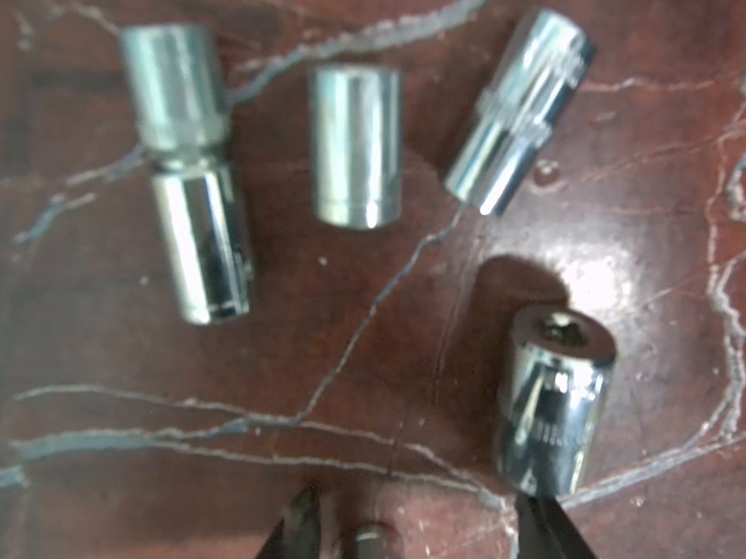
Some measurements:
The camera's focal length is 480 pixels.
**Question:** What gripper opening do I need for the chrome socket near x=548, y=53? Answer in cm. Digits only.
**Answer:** 1.0

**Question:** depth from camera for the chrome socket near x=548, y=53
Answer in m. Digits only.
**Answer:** 0.062

